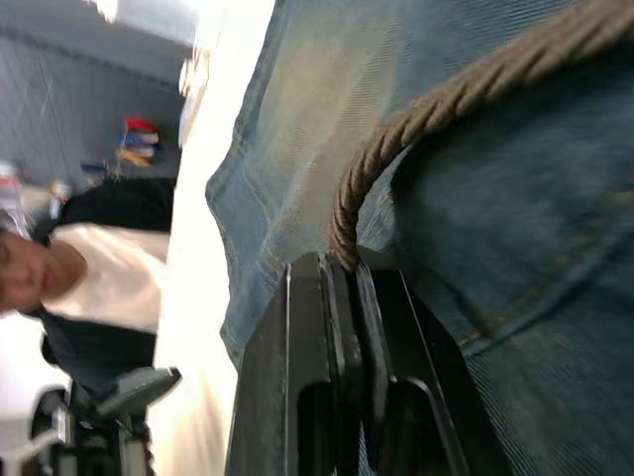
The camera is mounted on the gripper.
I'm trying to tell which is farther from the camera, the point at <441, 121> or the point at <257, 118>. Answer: point at <257, 118>
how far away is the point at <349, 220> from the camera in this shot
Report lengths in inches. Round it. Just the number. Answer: 3
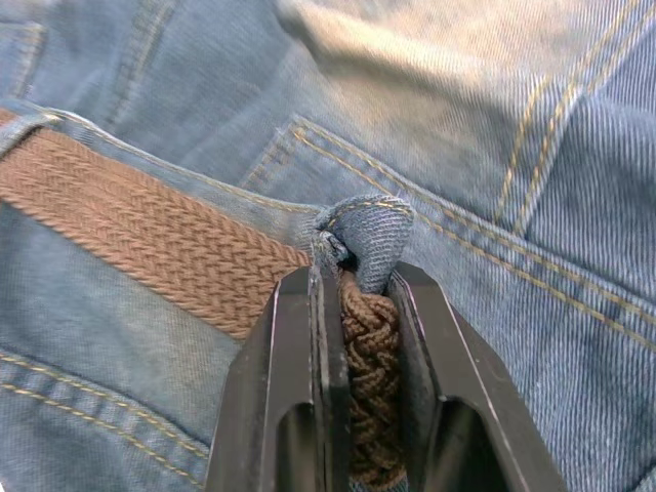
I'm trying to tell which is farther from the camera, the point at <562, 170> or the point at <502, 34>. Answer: point at <502, 34>
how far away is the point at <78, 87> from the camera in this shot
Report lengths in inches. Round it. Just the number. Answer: 7
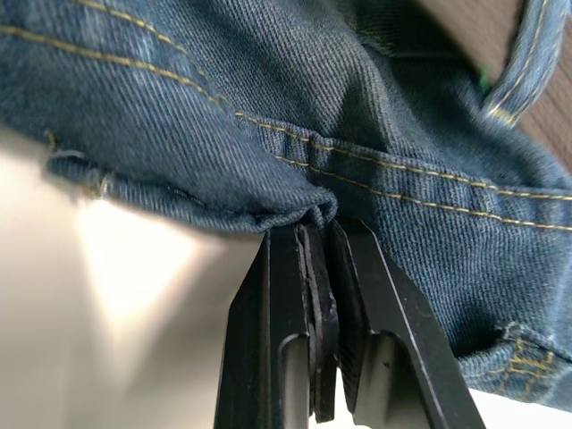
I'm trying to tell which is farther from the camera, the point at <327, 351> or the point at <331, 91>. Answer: point at <331, 91>
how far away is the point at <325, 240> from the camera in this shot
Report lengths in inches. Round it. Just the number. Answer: 3
